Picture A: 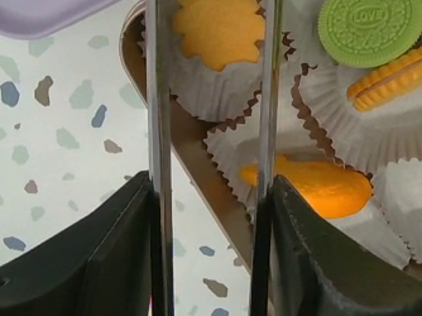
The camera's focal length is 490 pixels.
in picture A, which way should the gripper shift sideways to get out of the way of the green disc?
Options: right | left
left
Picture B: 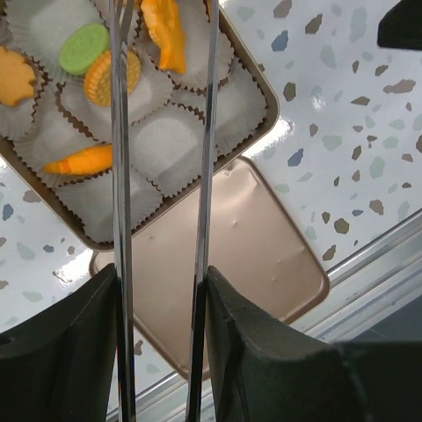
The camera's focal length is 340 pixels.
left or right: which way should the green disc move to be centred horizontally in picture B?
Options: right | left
right
